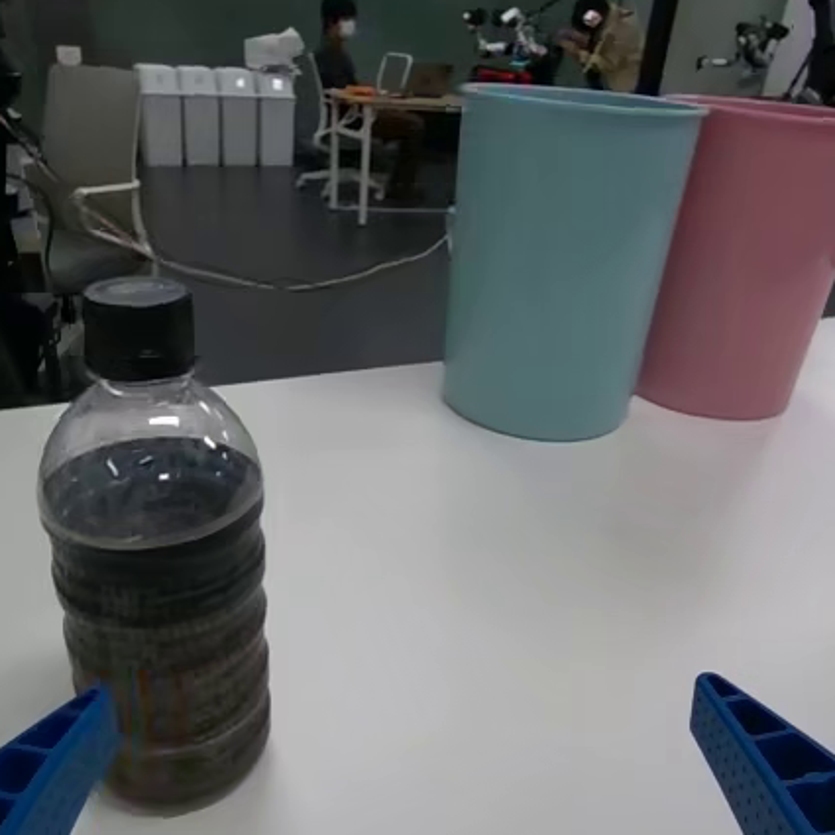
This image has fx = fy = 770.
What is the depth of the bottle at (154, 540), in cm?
22.7
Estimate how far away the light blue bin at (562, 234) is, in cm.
52.8
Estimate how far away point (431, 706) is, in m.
0.324
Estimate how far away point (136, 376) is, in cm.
21.3
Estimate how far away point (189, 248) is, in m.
4.246
